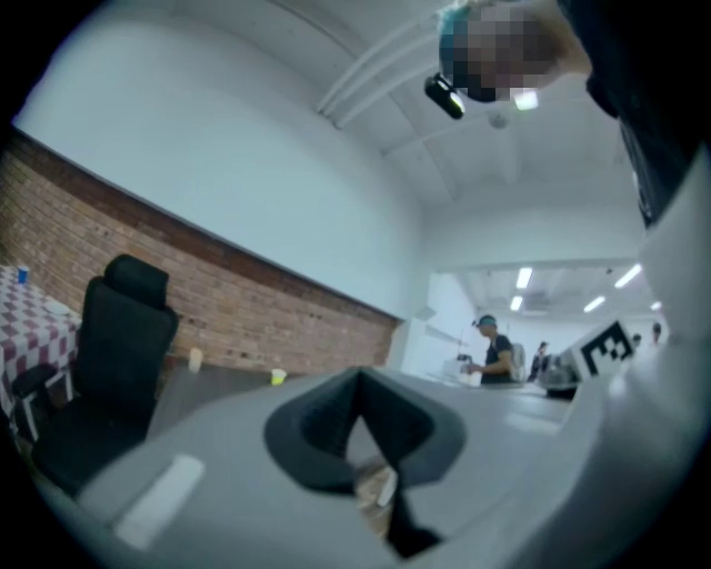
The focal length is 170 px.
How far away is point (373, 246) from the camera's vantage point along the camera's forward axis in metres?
1.412

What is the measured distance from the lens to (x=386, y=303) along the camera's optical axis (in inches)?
59.90

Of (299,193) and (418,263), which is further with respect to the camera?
(418,263)

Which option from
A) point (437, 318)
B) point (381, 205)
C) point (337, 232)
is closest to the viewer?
point (337, 232)

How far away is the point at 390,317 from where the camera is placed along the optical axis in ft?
5.900

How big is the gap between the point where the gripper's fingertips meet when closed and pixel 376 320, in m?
1.556

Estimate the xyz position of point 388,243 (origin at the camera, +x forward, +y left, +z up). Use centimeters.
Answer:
(155.5, -30.4, 38.5)

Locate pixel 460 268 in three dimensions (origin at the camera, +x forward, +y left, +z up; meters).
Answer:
(1.708, -1.172, 0.180)

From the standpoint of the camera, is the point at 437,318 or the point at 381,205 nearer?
the point at 381,205

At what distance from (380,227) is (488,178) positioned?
5.653 feet

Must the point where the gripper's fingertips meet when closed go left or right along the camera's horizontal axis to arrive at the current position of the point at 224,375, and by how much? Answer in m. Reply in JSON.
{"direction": "left", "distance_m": 0.655}

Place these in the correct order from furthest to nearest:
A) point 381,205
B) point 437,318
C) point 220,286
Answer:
1. point 437,318
2. point 381,205
3. point 220,286

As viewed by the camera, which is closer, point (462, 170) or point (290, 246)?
point (290, 246)

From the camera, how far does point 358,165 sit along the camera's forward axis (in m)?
1.292

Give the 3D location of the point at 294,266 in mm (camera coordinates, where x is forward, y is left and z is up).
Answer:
(923, 350, 104)

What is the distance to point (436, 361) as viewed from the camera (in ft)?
9.142

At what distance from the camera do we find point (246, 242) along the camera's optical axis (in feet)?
2.413

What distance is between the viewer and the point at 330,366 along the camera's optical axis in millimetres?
1230

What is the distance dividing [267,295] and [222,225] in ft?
1.499

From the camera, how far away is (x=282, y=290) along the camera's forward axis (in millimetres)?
995

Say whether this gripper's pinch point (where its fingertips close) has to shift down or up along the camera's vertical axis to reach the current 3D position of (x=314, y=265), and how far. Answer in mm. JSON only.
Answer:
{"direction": "up", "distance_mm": 173}

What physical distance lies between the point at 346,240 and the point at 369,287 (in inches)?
16.65

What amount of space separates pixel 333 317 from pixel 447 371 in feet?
7.253

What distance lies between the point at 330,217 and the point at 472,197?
1.997 meters

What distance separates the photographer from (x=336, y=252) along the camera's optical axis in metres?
1.132

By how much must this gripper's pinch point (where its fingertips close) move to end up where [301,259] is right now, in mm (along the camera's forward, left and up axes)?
(842, 328, 199)

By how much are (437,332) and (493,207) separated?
6.809 feet
